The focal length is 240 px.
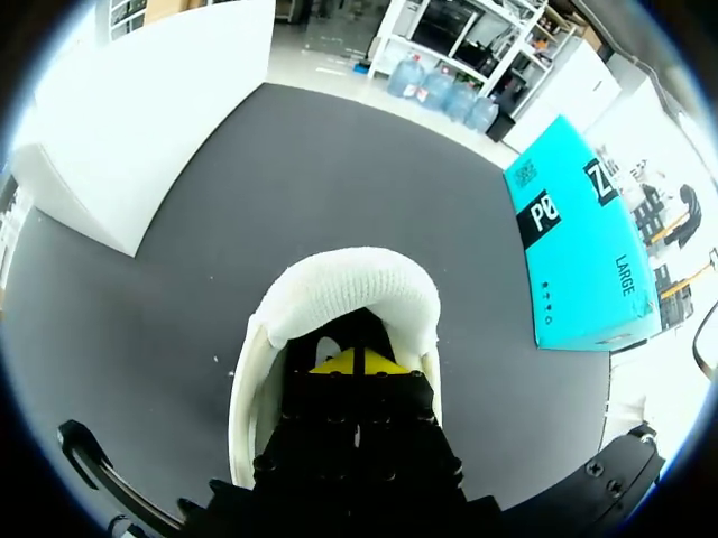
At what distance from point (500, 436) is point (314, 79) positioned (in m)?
2.508

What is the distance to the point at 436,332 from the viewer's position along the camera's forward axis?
0.598 ft

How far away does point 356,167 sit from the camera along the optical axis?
0.229m

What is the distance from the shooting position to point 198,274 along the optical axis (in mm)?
146

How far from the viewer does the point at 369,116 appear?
28.0 cm

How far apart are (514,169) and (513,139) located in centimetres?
274.6

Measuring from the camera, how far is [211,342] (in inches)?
5.19

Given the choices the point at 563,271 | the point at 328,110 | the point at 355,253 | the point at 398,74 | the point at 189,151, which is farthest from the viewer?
the point at 398,74

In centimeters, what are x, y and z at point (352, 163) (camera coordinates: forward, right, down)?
(23.0, -0.8, -10.5)

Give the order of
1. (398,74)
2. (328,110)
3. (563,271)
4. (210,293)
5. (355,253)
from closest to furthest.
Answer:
(355,253) < (210,293) < (563,271) < (328,110) < (398,74)

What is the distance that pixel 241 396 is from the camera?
6.7cm

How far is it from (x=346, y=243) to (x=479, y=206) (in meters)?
0.184

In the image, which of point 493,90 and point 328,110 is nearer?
point 328,110

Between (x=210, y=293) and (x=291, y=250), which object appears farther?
(x=291, y=250)

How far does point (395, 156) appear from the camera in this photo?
25.5cm

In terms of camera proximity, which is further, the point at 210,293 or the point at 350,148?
the point at 350,148

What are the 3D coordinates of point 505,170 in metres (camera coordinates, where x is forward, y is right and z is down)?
(0.321, 0.241, -0.156)

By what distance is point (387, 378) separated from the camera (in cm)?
7.6

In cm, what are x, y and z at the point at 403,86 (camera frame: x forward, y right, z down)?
(178.1, 40.5, -169.6)

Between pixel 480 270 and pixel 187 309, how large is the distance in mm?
262

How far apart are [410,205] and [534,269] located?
0.589 ft

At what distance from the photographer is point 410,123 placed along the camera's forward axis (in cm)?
30.0

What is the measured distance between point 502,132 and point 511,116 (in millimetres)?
256
